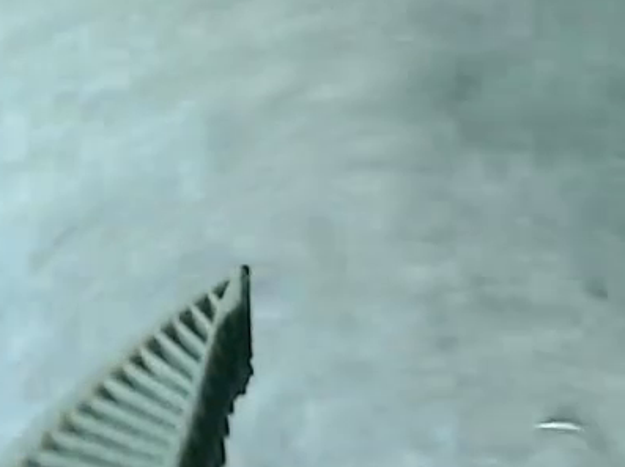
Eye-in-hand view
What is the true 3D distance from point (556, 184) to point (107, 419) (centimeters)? 13.8 centimeters.
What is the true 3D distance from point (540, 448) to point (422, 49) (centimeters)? 11.4 centimeters.
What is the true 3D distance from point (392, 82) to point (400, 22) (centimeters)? 1.7 centimeters.
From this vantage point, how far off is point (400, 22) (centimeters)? 19.9 centimeters.
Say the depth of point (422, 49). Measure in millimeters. 198 millimeters.
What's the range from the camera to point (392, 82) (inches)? 7.9 inches.
